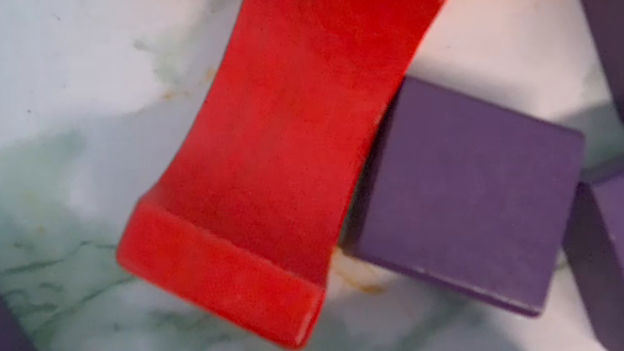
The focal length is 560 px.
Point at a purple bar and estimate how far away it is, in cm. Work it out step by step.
Pixel: (470, 180)
Edge pixels: (369, 163), (563, 227)
Size in pixels = sqrt((563 - 369)^2 + (227 - 163)^2) = 204 px
Real size ≈ 3.2 cm
Distance from the camera = focal length * real size / size in pixels = 560 * 3.2 / 204 = 8.8 cm
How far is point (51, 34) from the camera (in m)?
0.107
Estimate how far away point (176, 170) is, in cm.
8.9
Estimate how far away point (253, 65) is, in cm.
9.4
